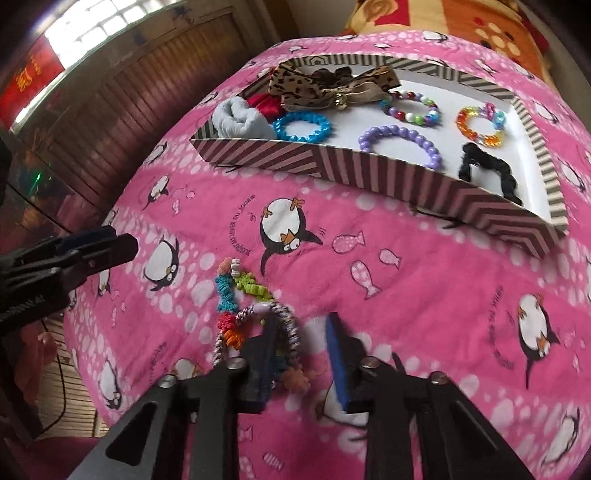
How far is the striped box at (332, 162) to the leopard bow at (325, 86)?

143 millimetres

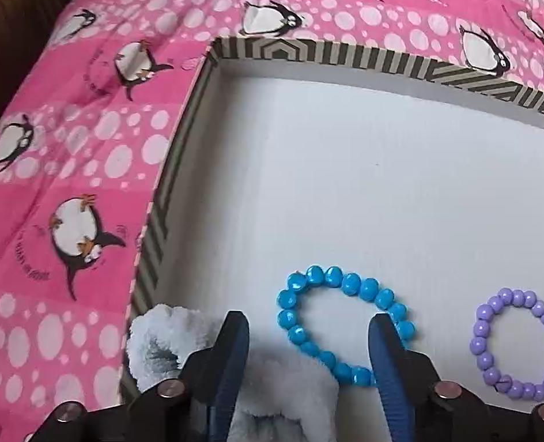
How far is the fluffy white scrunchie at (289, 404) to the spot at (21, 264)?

171 millimetres

